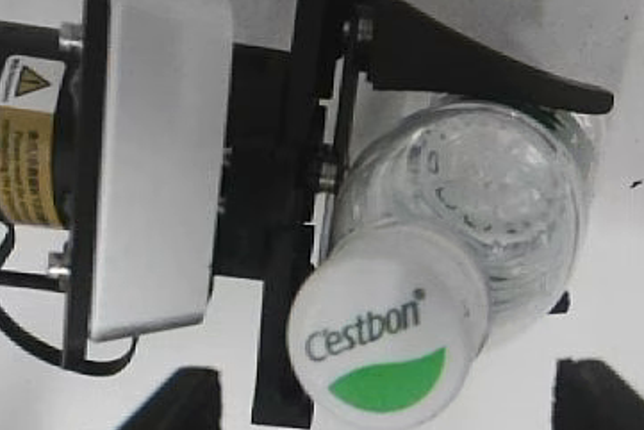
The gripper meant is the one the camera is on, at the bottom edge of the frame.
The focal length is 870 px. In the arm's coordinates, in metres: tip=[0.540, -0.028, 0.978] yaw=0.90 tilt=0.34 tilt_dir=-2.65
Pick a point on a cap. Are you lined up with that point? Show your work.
Cap: pixel (379, 341)
Spot straight below the gripper: (427, 364)
Error right in the picture ≈ -0.008 m
Error up in the picture ≈ 0.004 m
Picture right, in the arm's axes = (cos(yaw), sin(yaw)) = (cos(0.90), sin(0.90)) = (0.622, 0.783)
Picture up, in the arm's axes = (-sin(yaw), cos(yaw)) = (-0.783, 0.622)
Move = error right × picture right + error up × picture up = -0.008 × (0.622, 0.783) + 0.004 × (-0.783, 0.622) = (-0.008, -0.004) m
Goal = tip + move = (0.540, -0.028) + (-0.008, -0.004) = (0.532, -0.032) m
Distance to move = √((-0.008)² + (-0.004)²) = 0.009 m
Lined up (within 0.02 m)? 0.009 < 0.02, so yes
